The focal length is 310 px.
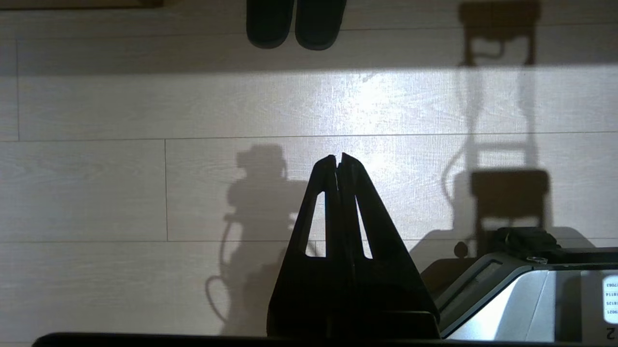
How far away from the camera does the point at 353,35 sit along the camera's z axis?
577 millimetres

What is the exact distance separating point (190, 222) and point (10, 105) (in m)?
0.417

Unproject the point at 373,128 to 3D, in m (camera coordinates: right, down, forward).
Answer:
(0.114, -0.088, 0.581)

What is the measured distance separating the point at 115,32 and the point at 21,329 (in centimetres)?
60.8

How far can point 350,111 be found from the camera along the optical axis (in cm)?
58.2

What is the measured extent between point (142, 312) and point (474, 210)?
66.0 centimetres

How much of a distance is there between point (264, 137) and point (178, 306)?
0.364m

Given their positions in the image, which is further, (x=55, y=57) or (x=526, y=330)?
(x=55, y=57)

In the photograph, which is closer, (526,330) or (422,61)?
(526,330)

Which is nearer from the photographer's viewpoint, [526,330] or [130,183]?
[526,330]

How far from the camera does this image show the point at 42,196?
0.605 metres

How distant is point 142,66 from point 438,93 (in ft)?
1.814

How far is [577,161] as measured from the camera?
0.574 m

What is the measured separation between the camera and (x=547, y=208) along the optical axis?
1.895ft

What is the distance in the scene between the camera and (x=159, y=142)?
23.37 inches

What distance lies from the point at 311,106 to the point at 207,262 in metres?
0.354

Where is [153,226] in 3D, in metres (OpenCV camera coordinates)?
(-0.302, 0.096, 0.598)

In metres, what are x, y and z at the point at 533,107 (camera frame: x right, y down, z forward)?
(0.405, -0.125, 0.573)

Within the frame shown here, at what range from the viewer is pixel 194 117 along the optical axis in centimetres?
59.0

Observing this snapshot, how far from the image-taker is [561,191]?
57.6cm

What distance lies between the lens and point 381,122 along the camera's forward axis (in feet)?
1.905
